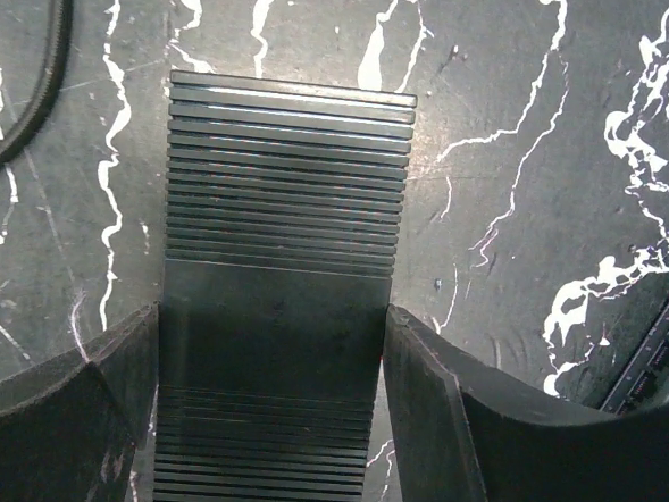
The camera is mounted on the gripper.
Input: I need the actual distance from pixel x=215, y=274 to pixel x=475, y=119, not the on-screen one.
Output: 11.8 centimeters
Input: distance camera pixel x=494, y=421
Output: 6.6 centimeters
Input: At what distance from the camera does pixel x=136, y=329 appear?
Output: 11.5 centimeters
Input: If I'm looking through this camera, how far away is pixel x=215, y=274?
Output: 13.3 centimeters
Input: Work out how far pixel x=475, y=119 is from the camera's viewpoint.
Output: 19.1 centimeters
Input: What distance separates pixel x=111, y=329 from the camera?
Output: 11.7 centimeters
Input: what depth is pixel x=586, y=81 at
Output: 19.5 centimeters
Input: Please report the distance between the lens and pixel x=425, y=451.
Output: 9.8 centimeters
